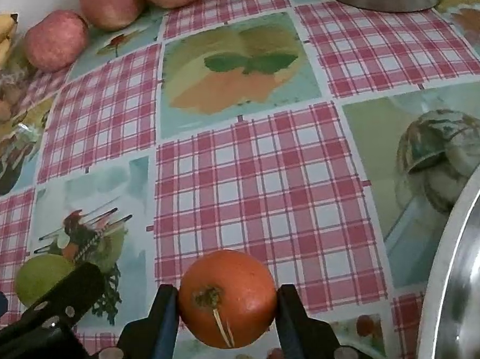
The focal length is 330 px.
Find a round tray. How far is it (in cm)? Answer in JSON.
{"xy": [467, 217], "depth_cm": 11.1}
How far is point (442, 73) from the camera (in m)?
0.174
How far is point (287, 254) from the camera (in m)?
0.166
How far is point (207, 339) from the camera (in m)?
0.106
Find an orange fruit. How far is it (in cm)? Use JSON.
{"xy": [228, 300], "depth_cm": 10.2}
